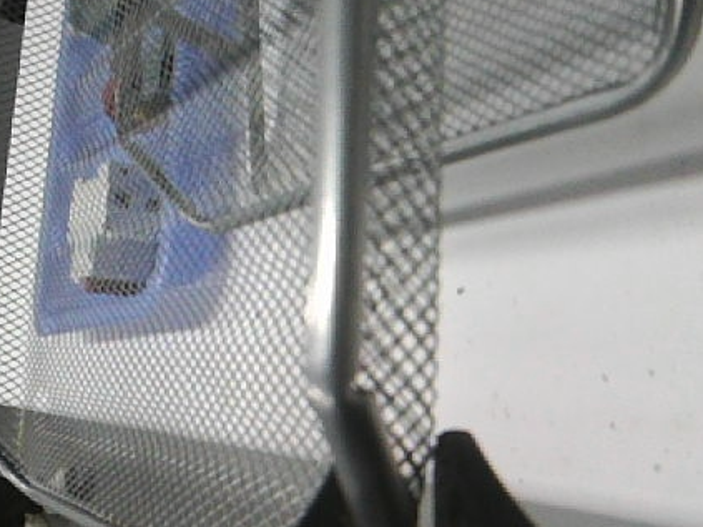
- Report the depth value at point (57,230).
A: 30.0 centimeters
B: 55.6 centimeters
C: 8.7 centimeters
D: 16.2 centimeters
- A
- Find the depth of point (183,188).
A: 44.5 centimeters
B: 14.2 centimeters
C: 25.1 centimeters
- C
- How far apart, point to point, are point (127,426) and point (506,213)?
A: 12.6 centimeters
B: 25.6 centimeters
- A
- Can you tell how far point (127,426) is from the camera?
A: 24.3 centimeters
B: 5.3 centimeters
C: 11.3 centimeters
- A
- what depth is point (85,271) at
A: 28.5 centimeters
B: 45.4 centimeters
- A
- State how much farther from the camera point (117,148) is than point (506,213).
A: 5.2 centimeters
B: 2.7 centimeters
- A
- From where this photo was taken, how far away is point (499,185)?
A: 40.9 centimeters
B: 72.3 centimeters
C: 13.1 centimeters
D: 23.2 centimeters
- D
